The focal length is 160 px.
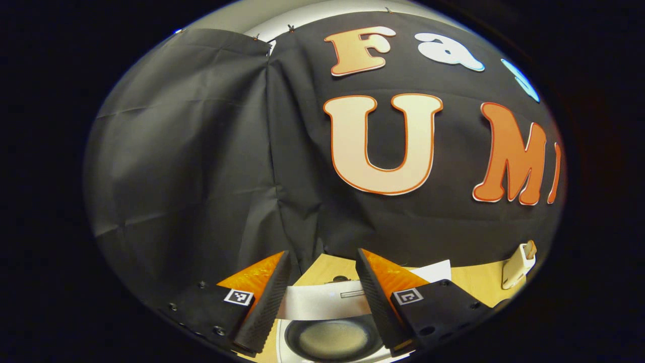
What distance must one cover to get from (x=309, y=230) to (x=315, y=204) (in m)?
0.12

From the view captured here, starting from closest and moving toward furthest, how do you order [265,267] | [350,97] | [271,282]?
[271,282]
[265,267]
[350,97]

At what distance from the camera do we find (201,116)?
37.9 cm

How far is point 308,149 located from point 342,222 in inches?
11.90

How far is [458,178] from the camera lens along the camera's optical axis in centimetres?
25.8

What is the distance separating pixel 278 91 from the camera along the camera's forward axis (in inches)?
22.11

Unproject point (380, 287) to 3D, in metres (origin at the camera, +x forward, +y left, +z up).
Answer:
(0.081, -0.039, -0.078)

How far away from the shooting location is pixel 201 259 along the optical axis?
1.235ft

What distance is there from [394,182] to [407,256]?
0.831 ft

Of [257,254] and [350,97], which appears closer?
[350,97]

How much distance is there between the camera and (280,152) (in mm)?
582

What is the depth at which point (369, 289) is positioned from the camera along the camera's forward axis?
0.09 meters

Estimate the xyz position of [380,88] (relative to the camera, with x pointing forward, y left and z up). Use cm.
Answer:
(31.6, -14.8, 26.8)

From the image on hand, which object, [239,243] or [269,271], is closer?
[269,271]

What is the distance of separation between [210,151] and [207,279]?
0.52 metres

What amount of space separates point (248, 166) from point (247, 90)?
1.227 feet

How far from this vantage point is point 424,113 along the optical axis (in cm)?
26.9

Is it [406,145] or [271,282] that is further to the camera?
[406,145]

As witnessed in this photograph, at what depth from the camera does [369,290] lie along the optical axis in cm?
9.3

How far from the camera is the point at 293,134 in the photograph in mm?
569

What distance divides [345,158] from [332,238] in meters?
0.34

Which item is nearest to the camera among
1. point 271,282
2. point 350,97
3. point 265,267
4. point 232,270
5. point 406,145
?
point 271,282

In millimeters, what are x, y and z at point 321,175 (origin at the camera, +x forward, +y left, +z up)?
(527, -2, 33)
